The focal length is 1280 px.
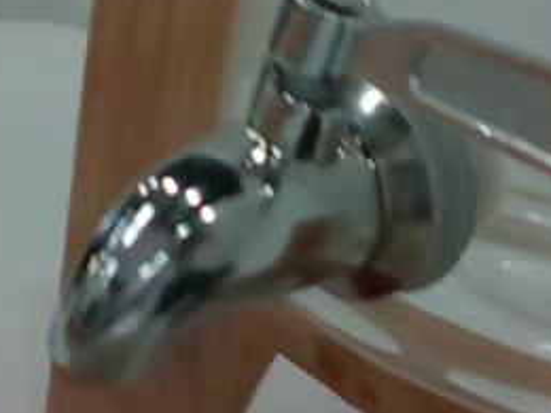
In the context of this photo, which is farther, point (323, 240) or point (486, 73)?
point (323, 240)

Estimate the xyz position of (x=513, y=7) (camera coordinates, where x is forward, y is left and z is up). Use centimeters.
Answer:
(19.6, -3.6, 3.0)

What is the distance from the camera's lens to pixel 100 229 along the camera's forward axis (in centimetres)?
17.5

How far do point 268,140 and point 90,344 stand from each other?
0.037 metres

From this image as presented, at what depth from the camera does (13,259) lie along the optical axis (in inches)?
17.62

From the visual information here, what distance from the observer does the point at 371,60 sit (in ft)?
0.540

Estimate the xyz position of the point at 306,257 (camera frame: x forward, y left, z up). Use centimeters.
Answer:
(18.1, -0.4, -0.7)

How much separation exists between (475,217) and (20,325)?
0.245 meters

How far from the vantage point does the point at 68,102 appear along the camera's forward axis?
1.978ft

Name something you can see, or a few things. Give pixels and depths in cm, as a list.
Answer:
- faucet [249,210]: 17.4 cm

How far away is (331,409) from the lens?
396 mm

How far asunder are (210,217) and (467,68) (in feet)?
0.134

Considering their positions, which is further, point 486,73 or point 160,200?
point 160,200

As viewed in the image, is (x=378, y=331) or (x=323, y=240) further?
(x=378, y=331)

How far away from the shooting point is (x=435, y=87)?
156 mm

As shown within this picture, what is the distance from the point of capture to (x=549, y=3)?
19.4 cm

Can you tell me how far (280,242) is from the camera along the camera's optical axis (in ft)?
0.581

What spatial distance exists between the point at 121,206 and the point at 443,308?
0.228ft
